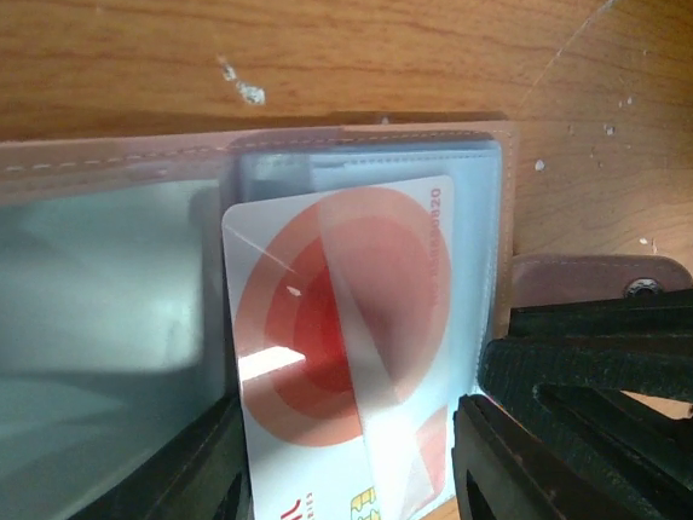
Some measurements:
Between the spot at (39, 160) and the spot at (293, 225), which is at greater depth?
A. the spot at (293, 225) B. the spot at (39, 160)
A
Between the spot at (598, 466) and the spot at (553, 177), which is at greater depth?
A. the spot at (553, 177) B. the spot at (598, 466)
A
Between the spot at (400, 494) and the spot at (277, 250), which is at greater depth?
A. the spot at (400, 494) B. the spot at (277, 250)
A
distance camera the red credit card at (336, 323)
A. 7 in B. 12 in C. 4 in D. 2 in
C
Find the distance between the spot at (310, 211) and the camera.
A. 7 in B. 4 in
B
